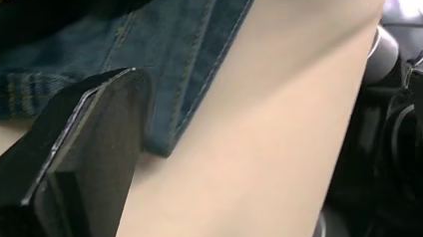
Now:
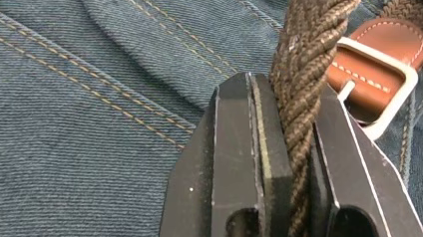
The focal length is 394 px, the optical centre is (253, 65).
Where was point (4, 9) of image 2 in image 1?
out of view
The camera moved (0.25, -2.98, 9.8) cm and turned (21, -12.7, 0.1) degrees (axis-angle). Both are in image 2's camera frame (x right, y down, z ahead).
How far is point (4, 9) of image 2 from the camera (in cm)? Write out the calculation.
In image 1: out of view, so can't triangulate
Estimated depth ~ 13.6 cm
